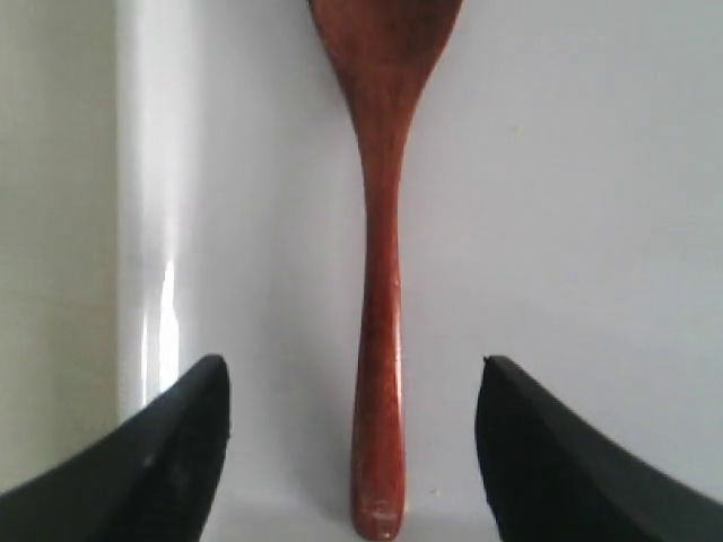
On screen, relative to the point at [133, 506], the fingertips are higher.
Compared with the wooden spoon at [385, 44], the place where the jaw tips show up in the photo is lower.
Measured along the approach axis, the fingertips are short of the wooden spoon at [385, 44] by 0.04 meters.
